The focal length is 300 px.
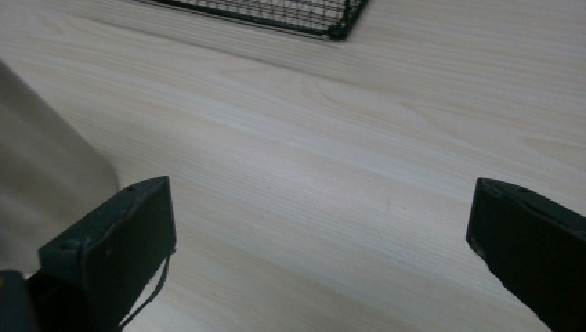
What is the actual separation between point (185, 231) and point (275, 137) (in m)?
0.090

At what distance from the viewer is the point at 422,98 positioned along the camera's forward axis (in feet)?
0.770

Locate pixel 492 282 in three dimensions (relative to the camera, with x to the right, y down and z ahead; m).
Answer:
(0.109, 0.063, 0.161)

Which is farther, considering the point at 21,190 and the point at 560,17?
the point at 560,17

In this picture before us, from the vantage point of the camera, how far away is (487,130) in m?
0.215

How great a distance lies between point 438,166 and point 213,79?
0.194 meters

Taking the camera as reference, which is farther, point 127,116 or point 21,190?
point 127,116

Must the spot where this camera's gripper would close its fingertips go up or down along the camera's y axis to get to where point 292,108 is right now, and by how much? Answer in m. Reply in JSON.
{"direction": "up", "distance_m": 0.054}

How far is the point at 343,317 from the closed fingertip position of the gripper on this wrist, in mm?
85

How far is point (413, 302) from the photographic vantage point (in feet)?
0.519

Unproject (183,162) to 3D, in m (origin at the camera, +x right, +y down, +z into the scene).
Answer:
(-0.078, -0.003, 0.216)

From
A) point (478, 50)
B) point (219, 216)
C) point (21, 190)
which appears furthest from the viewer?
point (478, 50)

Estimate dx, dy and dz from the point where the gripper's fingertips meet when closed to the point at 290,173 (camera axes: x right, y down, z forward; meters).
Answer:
(-0.010, -0.004, 0.093)

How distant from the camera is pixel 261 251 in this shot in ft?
0.584

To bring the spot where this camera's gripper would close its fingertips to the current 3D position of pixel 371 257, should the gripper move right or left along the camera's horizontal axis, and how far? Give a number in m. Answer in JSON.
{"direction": "right", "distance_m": 0.037}

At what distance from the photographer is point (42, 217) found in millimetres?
155

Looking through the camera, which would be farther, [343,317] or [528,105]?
[528,105]

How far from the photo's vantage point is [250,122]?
23.3 centimetres

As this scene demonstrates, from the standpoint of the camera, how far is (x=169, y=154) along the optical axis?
22.1cm

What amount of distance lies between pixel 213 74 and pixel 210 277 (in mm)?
176

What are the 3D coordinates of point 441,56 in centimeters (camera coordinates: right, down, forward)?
(13.1, -9.7, 26.0)

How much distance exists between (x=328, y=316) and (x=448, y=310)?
6.3 cm

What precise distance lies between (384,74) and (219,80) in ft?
0.467

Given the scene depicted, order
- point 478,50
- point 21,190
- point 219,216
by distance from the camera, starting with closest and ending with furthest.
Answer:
1. point 21,190
2. point 219,216
3. point 478,50

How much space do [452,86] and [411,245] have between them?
0.142m

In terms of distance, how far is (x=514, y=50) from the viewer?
0.849ft

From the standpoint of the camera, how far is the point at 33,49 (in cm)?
30.6
